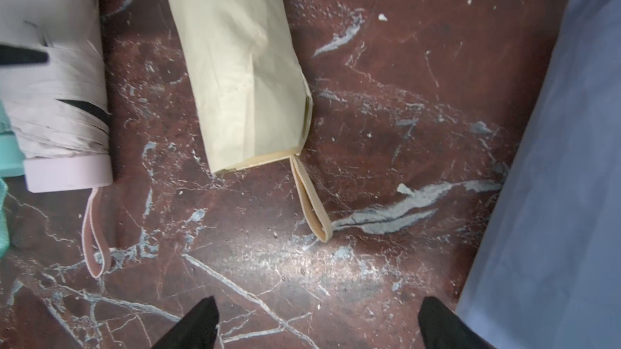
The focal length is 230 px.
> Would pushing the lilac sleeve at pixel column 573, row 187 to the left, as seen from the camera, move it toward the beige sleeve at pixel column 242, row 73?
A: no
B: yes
B: yes
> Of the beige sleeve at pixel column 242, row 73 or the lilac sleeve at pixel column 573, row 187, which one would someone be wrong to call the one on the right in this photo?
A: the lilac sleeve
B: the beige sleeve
B: the beige sleeve
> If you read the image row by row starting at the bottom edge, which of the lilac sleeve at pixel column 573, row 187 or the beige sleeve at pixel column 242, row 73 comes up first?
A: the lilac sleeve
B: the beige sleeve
A: the lilac sleeve
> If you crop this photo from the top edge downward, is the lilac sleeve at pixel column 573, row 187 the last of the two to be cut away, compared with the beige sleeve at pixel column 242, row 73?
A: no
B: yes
B: yes
